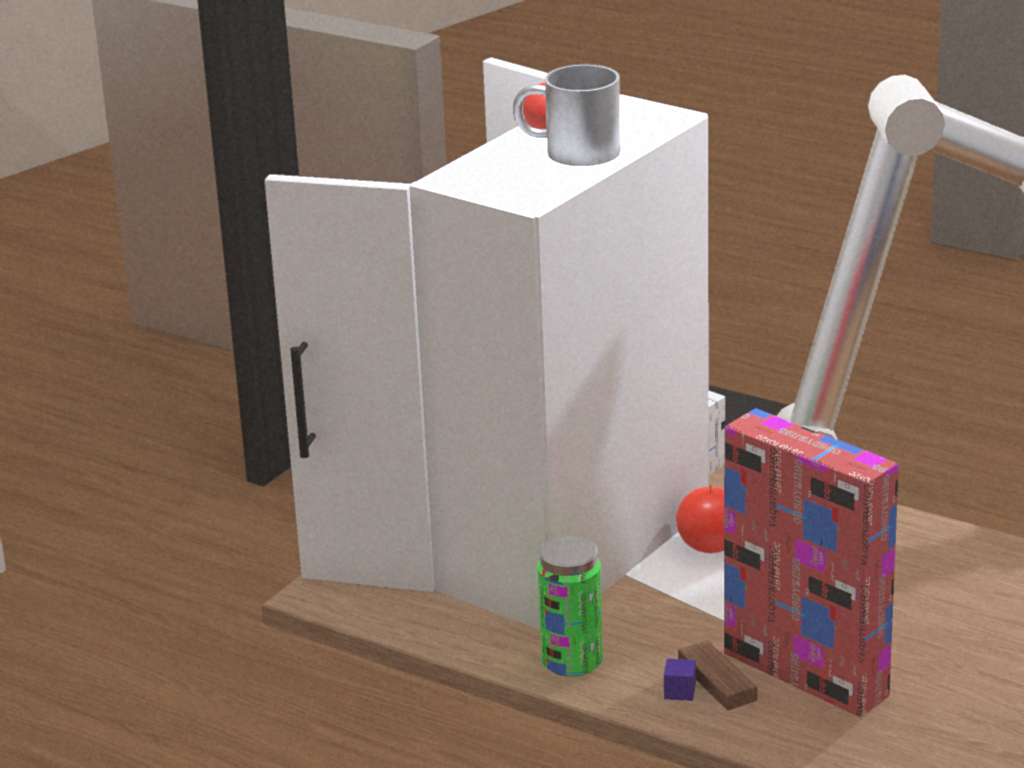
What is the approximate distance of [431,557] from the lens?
2812 mm

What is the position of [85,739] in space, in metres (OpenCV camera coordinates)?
(-0.728, 0.606, 4.194)

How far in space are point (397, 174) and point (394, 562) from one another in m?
2.259

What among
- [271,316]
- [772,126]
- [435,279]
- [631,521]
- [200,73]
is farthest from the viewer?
[772,126]

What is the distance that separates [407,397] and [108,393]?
2.712 metres

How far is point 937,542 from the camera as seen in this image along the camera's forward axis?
2.891 metres

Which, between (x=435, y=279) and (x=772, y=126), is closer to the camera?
(x=435, y=279)

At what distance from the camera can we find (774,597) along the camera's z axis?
261.2cm

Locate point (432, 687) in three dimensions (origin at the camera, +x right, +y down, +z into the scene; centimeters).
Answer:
(-13.9, 53.0, 429.1)

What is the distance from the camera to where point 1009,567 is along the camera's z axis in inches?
111.67

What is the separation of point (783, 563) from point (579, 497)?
0.261 meters

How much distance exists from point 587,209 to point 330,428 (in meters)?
0.405

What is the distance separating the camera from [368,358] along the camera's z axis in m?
2.705

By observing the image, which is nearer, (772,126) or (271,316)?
(271,316)

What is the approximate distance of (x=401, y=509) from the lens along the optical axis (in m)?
2.787

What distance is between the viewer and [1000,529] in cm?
468.1

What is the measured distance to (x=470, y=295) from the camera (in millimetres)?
2613
